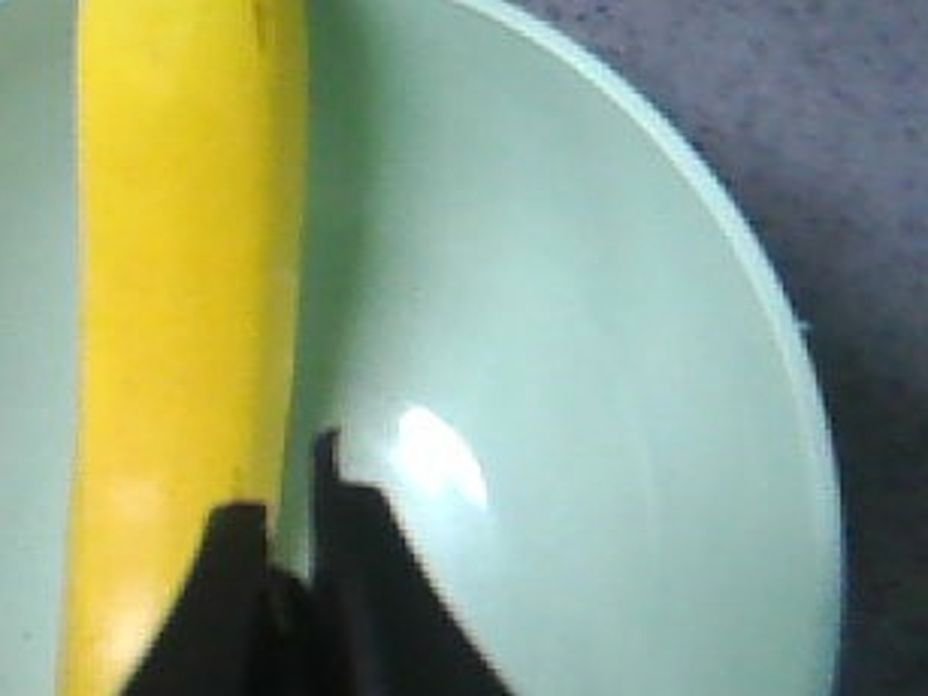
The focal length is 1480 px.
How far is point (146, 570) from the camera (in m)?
0.254
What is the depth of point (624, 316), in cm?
26.1
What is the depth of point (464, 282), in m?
0.296
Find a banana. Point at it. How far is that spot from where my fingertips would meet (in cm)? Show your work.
Where the fingertips would meet: at (312, 613), depth: about 11.7 cm
Banana: at (194, 71), depth: about 22.6 cm
Forward = object depth - fingertip depth = 22.6 - 11.7 = 10.9 cm
Right of the fingertips: about -1.5 cm
Down from the fingertips: about -5.2 cm
Straight-line distance = sqrt(forward^2 + right^2 + down^2) = sqrt(10.9^2 + (-1.5)^2 + (-5.2)^2) = 12.2 cm
